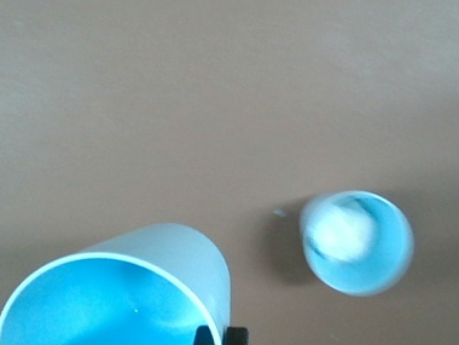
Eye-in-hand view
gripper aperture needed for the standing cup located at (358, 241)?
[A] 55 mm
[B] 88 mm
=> B
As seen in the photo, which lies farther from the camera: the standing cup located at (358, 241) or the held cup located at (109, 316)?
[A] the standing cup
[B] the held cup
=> A
